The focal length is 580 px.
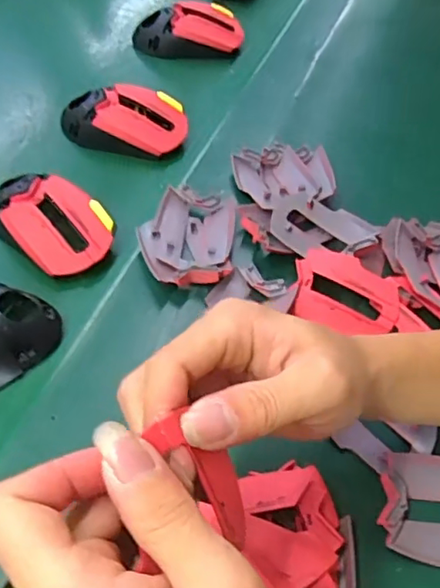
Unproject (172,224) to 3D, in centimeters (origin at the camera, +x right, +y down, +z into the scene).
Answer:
(-3.7, -5.4, 46.3)

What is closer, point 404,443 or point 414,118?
point 404,443

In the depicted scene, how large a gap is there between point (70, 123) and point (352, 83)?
29.9 centimetres

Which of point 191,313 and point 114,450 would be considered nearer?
point 114,450

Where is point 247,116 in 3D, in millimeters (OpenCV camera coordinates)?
(27, -169, 556)

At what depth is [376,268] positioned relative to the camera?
45.7cm

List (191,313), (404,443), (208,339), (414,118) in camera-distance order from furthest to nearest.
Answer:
(414,118)
(191,313)
(404,443)
(208,339)

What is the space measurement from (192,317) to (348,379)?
212 millimetres

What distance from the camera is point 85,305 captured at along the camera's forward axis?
44.1 cm

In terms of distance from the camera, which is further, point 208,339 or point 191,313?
point 191,313

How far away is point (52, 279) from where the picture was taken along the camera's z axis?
442mm

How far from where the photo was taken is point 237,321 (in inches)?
9.81

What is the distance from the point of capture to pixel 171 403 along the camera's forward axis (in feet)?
0.723

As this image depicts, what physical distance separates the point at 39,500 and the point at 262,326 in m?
0.110

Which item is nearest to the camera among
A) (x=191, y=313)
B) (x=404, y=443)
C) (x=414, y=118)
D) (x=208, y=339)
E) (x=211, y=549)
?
(x=211, y=549)

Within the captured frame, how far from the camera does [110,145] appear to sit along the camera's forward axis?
1.719 feet

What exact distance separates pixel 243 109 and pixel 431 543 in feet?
1.312

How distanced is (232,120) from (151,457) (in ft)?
1.361

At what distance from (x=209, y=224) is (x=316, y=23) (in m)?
0.363

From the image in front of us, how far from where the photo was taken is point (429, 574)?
1.064 feet

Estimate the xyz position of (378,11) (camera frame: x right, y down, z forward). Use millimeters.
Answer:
(202, -359, 726)

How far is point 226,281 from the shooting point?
432 mm

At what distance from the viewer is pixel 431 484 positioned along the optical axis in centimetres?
35.1
